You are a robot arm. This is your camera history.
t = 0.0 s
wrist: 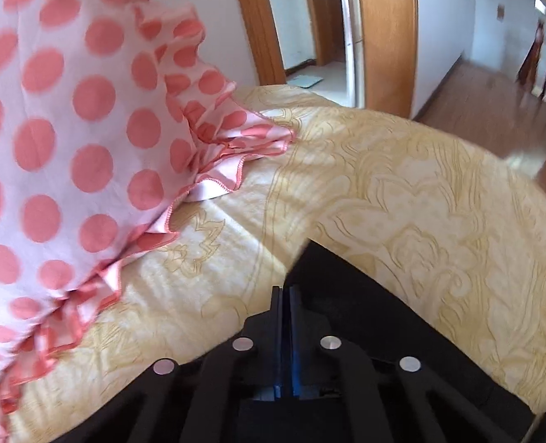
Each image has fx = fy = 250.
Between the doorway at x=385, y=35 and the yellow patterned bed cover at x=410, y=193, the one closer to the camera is the yellow patterned bed cover.
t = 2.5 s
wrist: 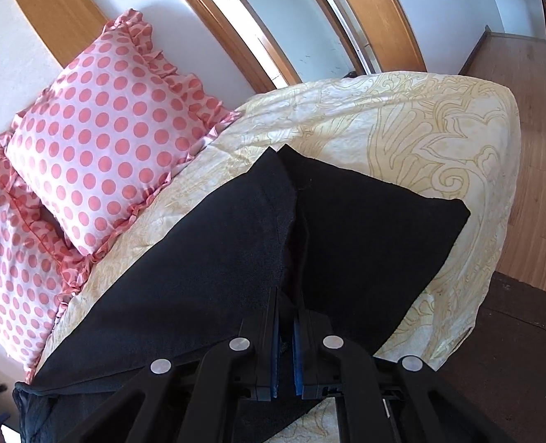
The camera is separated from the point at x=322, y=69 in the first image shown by 226.3 centimetres.
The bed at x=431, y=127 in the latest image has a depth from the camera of 15.1 centimetres.
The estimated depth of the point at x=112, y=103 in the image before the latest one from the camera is 11.1 centimetres.
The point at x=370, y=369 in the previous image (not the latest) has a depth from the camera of 5.8 centimetres.
